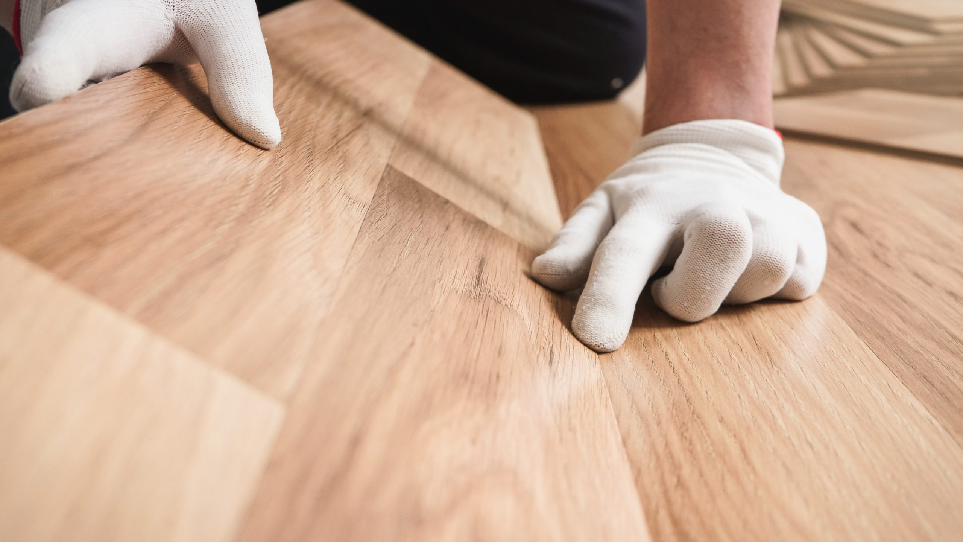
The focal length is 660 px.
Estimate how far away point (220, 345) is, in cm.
19.8
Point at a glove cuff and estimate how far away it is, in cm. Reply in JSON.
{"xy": [726, 140], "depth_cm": 37.2}
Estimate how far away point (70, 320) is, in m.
0.184
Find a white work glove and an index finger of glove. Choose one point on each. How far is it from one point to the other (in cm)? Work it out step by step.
White work glove: at (688, 230), depth ~ 30.5 cm
Index finger of glove: at (619, 279), depth ~ 28.7 cm
Gap in the image plane ~ 4.2 cm
Depth gap = 30.5 - 28.7 = 1.8 cm
Distance = sqrt(gap in the image plane**2 + depth gap**2) = sqrt(4.2**2 + 1.8**2) = 4.6 cm
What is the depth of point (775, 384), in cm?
27.3
